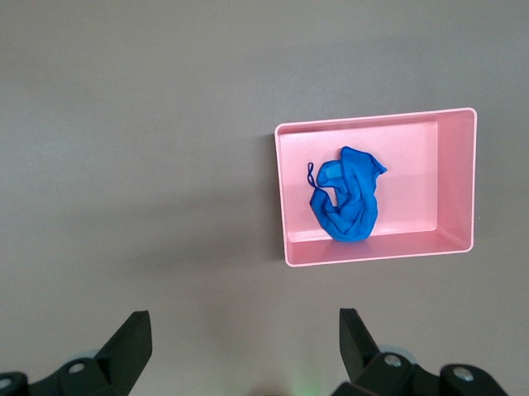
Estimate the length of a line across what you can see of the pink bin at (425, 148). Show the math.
Actual size ≈ 33.4 cm
Edge pixels: (281, 195), (473, 179)
Size in pixels = √((473 - 281)² + (195 - 179)²) = 193 px
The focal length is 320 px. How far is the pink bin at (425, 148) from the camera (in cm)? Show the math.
Depth = focal length · actual size / size in pixels = 320 · 33.4 / 193 = 55.4 cm
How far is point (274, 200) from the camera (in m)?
0.63
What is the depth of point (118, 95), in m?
0.60
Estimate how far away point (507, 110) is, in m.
0.59
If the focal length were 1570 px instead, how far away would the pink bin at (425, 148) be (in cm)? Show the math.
Depth = focal length · actual size / size in pixels = 1570 · 33.4 / 193 = 271.7 cm
